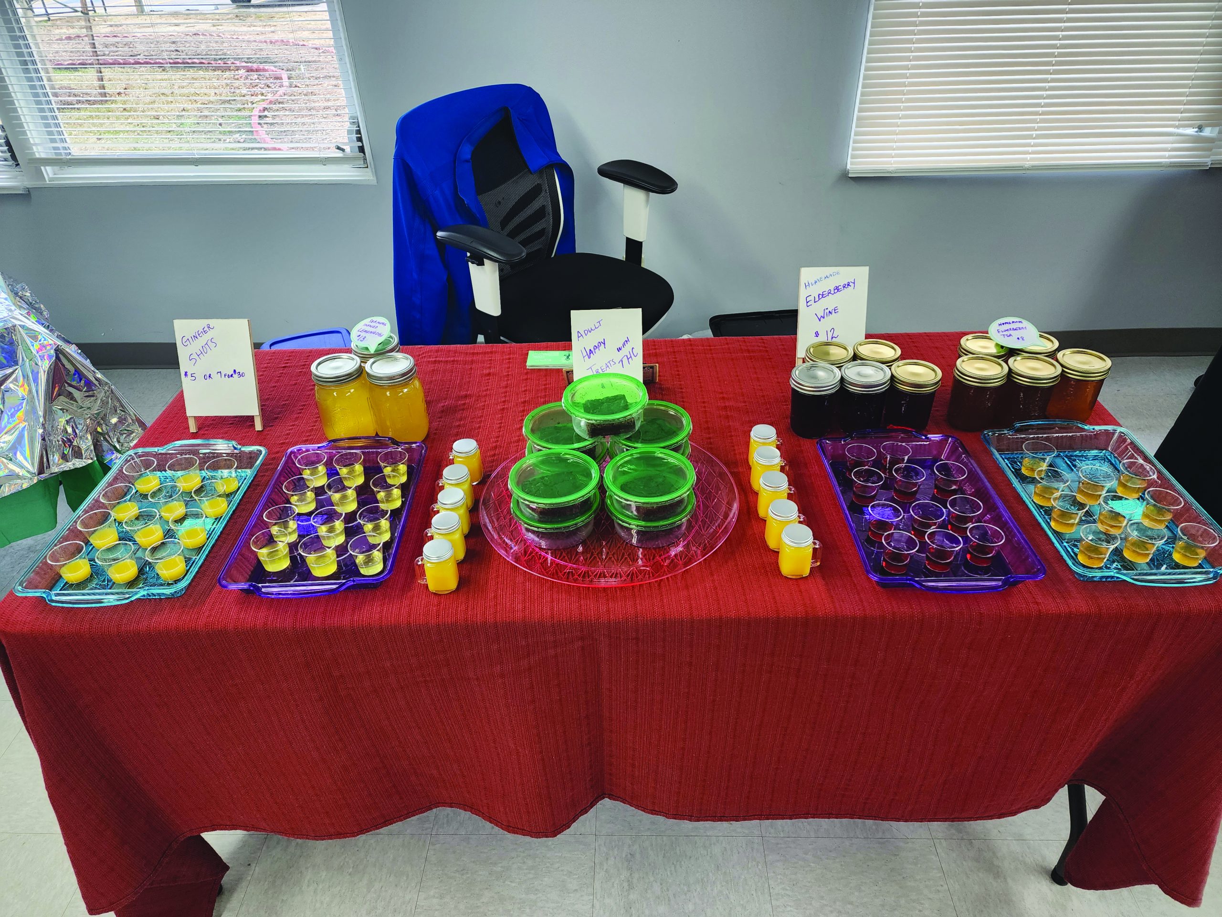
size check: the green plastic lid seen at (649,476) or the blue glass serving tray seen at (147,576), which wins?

the blue glass serving tray

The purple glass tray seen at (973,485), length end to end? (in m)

0.36 meters

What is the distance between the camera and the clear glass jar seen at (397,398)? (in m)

1.38 meters

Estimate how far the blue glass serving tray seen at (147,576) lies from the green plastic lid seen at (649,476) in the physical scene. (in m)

0.71 meters

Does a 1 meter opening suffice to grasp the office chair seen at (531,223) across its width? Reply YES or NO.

YES

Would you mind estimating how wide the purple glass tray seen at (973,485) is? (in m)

0.21 meters

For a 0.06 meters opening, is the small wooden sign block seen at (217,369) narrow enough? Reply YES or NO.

NO

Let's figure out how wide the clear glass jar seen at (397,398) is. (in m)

0.09 meters

